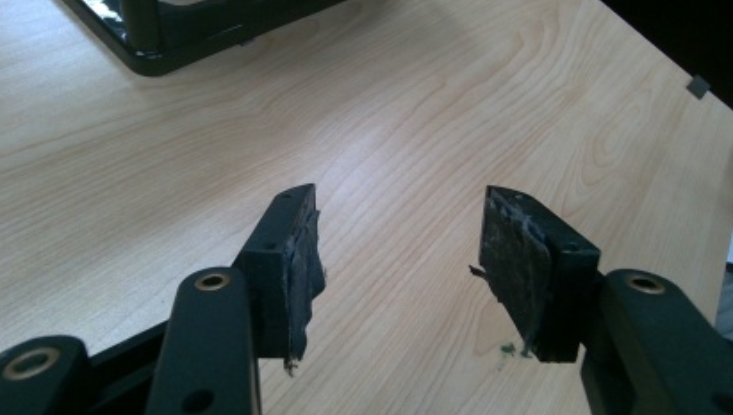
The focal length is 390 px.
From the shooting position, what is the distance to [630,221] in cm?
29.4

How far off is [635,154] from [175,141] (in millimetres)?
364

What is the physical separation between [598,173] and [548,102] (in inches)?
2.88

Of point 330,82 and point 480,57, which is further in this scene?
point 480,57

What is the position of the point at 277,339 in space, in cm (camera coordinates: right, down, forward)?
(-1.8, 2.7, 7.7)

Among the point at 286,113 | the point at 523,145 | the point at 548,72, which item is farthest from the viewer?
the point at 548,72

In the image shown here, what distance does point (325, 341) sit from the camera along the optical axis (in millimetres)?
176

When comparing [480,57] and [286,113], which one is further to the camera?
[480,57]

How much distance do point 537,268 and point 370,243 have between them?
13.2 centimetres

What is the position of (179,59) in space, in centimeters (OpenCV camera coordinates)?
(-10.5, -8.3, 21.5)

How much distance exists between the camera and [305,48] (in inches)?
10.31

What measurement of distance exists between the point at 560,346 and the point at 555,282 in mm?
15

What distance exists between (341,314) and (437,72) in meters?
0.204

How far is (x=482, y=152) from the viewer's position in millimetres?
273

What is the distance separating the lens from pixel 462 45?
0.329m

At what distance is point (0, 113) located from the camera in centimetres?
17.4

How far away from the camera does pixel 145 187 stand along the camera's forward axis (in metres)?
0.181

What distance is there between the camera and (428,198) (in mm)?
236

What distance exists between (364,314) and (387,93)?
0.154 metres

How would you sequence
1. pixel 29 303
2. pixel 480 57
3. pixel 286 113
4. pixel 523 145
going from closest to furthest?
1. pixel 29 303
2. pixel 286 113
3. pixel 523 145
4. pixel 480 57

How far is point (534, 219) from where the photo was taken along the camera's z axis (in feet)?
0.277

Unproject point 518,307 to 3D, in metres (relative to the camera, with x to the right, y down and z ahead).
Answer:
(0.034, 0.023, 0.088)

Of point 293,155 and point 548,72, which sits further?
point 548,72
